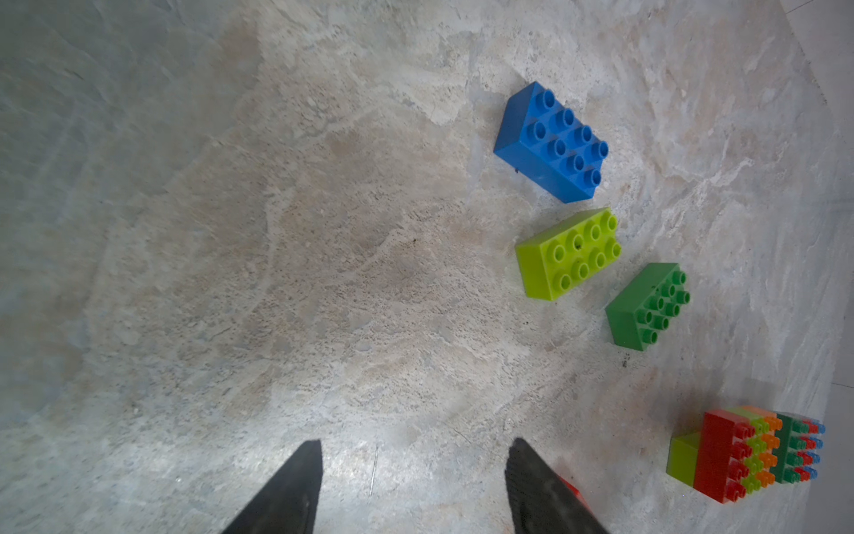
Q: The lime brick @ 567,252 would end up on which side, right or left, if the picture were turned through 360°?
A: right
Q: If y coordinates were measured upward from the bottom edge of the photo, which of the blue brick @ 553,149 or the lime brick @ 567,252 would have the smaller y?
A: the lime brick
